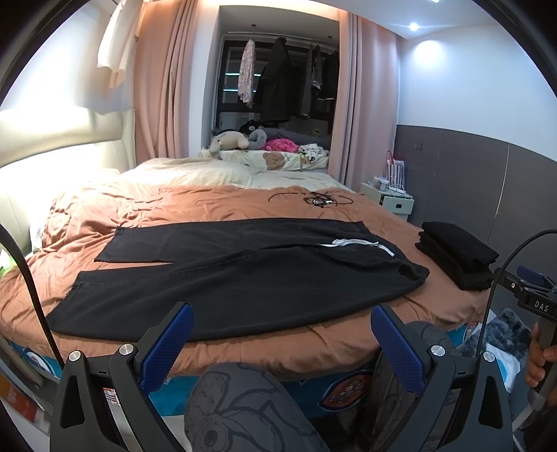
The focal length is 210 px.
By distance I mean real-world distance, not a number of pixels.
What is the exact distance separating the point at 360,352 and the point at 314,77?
233.7 cm

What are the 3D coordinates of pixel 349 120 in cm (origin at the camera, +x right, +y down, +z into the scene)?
(60.4, -104.3, 157.8)

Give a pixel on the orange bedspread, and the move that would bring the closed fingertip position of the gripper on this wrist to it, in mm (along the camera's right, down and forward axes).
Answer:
(209, 205), offset (-299, -188, 748)

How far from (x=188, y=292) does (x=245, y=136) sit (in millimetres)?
1699

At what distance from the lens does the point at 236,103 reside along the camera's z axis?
218.1 centimetres

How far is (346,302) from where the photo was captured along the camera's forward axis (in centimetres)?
40.8

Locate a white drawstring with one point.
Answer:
(353, 241)

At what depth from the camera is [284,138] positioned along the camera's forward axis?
192.1cm

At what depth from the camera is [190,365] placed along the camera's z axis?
0.273 metres

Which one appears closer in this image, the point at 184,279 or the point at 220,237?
the point at 184,279

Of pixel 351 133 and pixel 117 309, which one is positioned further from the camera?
pixel 351 133

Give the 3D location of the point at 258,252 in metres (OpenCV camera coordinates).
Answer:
(-0.054, 0.030, 0.544)

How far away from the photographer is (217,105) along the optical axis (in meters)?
2.153

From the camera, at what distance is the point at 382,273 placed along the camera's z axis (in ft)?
1.701

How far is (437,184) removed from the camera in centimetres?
138.6

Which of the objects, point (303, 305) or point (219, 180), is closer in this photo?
point (303, 305)

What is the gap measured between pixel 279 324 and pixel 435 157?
1877 millimetres

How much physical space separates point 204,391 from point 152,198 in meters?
1.005

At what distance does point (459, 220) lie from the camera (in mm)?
1181
